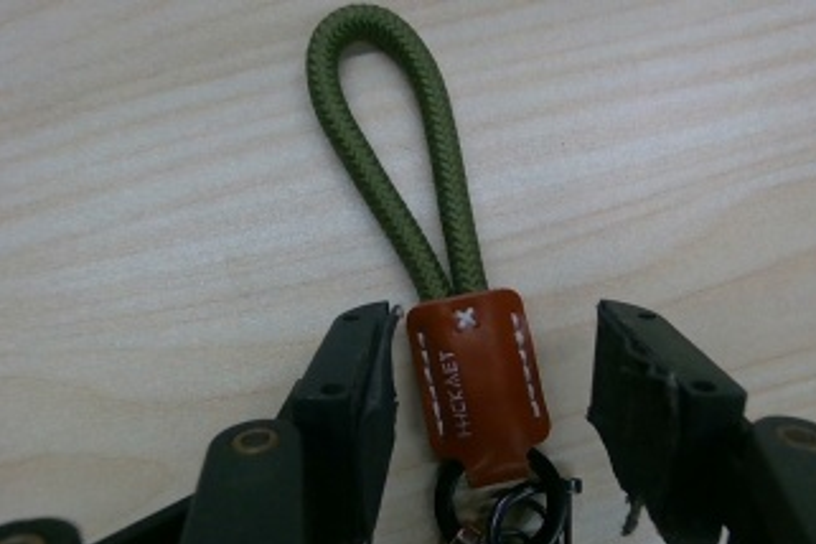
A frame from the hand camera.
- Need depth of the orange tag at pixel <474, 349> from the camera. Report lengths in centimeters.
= 11.1
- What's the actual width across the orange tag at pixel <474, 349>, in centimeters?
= 2.4
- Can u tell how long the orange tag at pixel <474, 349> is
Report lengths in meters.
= 0.038
